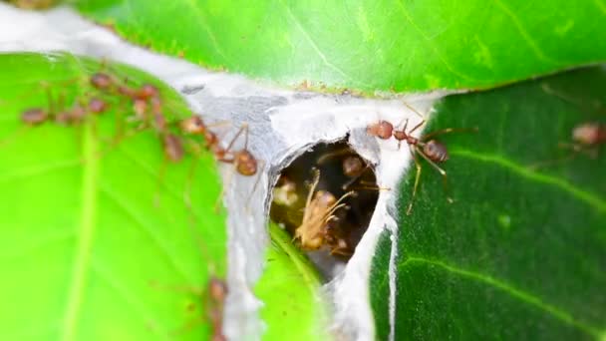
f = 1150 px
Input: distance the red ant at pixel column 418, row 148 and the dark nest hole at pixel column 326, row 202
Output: Looks like 13mm.
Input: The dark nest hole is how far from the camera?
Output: Estimated at 112mm.
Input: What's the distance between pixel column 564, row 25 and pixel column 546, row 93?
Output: Roughly 7mm in a straight line.
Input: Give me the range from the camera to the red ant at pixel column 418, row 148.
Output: The camera is 104mm from the red ant at pixel column 418, row 148.
